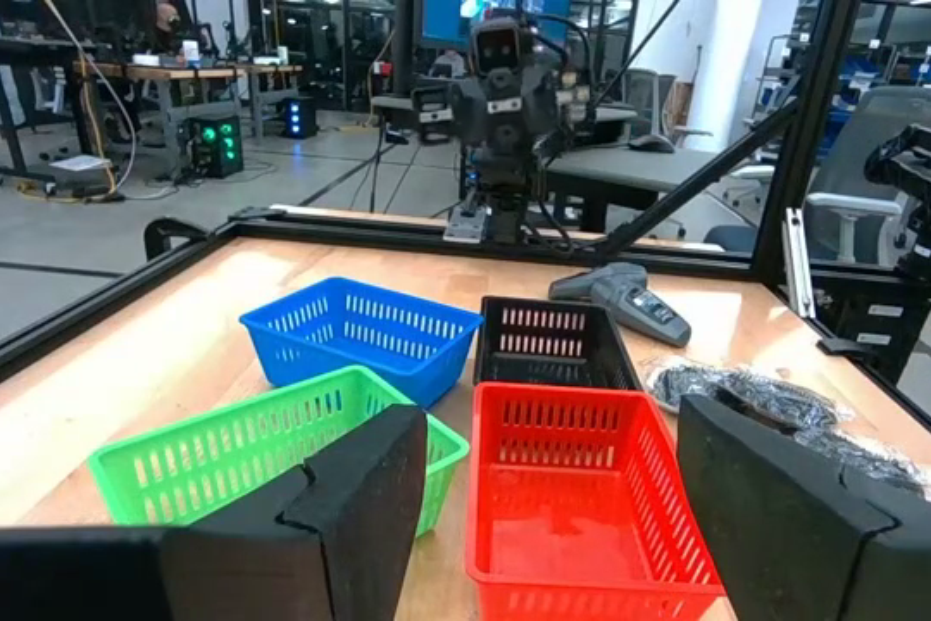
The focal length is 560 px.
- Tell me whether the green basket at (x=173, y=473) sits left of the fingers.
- yes
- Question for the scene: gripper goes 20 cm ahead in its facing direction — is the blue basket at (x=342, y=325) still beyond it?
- yes
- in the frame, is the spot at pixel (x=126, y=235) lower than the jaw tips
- No.
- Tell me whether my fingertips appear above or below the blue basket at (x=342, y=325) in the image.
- In the image, the fingertips are below the blue basket at (x=342, y=325).
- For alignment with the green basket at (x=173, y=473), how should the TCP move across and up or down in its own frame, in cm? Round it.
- The alignment correction needed for the green basket at (x=173, y=473) in the end effector's frame is 18 cm to the left and 12 cm down.
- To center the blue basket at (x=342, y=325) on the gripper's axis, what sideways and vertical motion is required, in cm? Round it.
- In the gripper's frame, pointing the fingers straight at the blue basket at (x=342, y=325) calls for a shift of 15 cm to the left and 13 cm down.
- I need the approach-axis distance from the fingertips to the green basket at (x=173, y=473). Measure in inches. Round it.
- 6 in forward.
